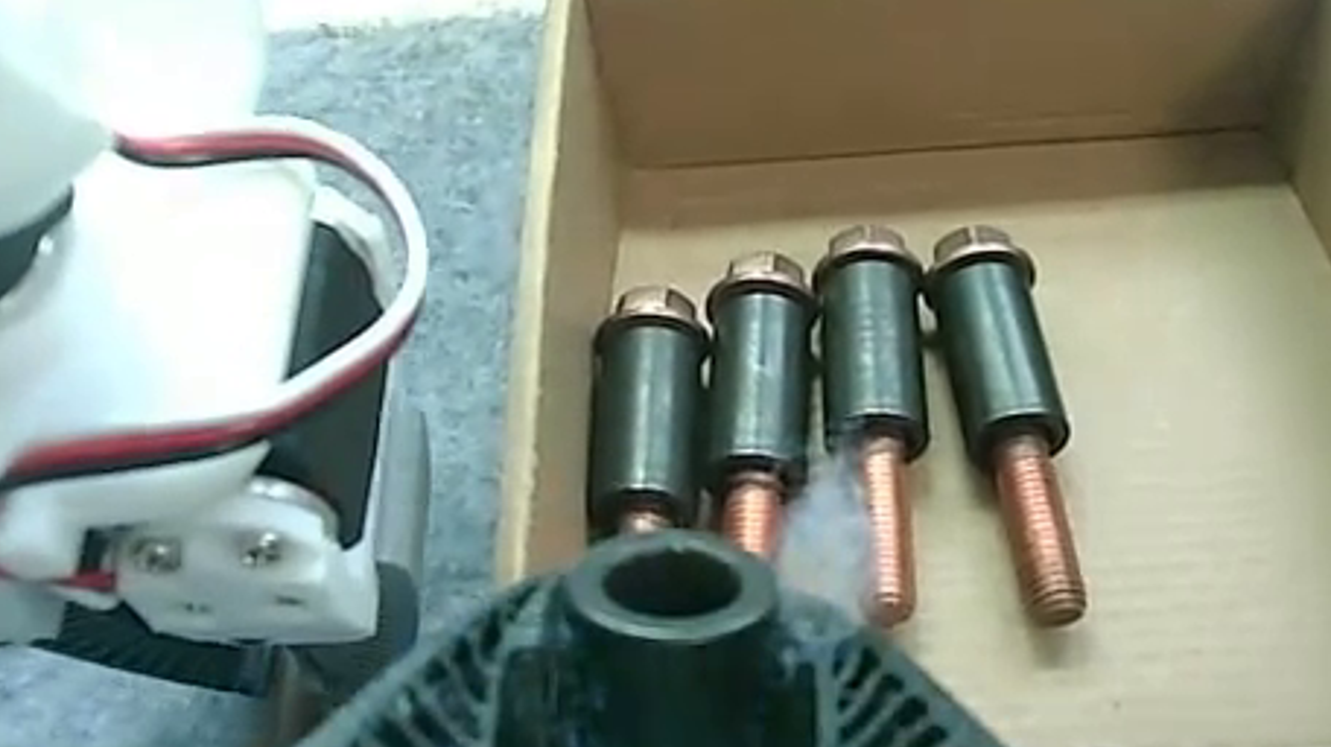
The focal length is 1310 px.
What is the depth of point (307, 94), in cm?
30.4
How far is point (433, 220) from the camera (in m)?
0.277
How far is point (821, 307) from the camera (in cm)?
24.0
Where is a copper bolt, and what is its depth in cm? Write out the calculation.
Pixel: (1034, 512)
Opposite edges: (1014, 436), (1062, 625)
Size in pixels = sqrt((1062 - 1014)**2 + (625 - 436)**2) = 195 px
True size ~ 3.2 cm
Distance from the camera = focal length * true size / size in pixels = 1310 * 3.2 / 195 = 21.5 cm
